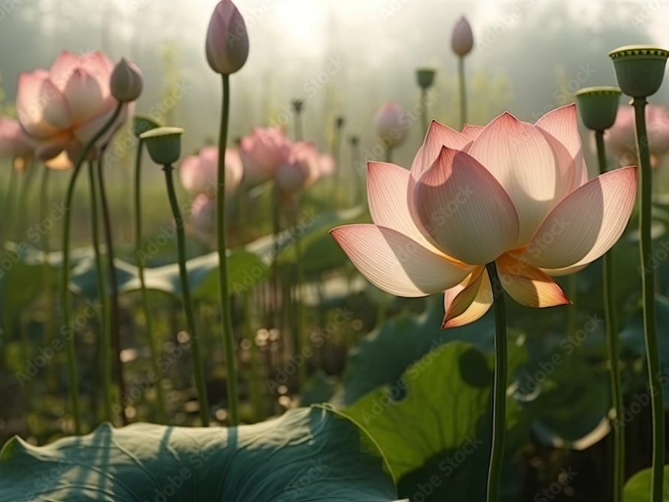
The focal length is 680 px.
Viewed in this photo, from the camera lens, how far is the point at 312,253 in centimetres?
163

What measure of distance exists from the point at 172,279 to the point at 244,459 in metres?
0.72

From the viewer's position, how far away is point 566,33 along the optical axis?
2.19 meters

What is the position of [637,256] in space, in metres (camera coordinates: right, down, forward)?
(0.56, 0.01, 1.25)

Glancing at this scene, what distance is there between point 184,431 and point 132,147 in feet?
3.64

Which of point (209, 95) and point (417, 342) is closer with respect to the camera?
point (417, 342)

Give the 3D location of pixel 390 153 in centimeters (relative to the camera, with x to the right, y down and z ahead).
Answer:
(12, -21, 151)

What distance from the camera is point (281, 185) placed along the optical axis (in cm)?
132

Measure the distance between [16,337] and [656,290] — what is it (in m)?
1.55

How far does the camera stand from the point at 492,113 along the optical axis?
2.16 metres

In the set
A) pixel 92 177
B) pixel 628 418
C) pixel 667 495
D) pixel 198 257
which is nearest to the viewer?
pixel 667 495

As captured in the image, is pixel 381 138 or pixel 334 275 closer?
pixel 381 138

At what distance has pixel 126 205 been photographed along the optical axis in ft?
7.68

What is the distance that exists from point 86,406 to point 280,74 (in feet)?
4.06

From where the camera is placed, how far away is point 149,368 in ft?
5.76

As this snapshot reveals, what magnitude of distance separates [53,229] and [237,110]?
0.68 meters

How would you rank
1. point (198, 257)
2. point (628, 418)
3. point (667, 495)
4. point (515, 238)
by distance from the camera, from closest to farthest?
point (515, 238) < point (667, 495) < point (628, 418) < point (198, 257)

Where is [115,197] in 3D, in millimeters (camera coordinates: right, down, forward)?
(-735, -179, 2307)

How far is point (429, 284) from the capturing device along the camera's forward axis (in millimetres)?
425

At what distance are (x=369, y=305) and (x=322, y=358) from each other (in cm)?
36

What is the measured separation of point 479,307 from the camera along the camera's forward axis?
18.0 inches

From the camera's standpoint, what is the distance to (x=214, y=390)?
162cm

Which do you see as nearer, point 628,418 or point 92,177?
point 92,177
